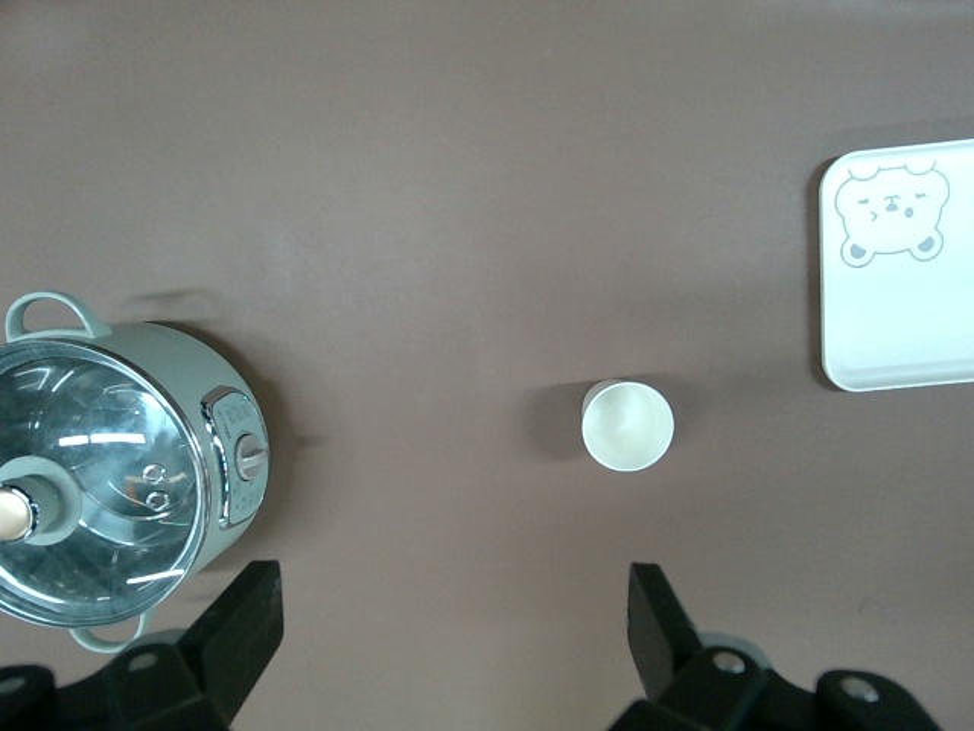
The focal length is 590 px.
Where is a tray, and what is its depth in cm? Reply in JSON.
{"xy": [894, 204], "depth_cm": 54.1}
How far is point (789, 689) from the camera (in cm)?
10.5
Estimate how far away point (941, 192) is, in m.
0.538
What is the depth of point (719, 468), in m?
0.587
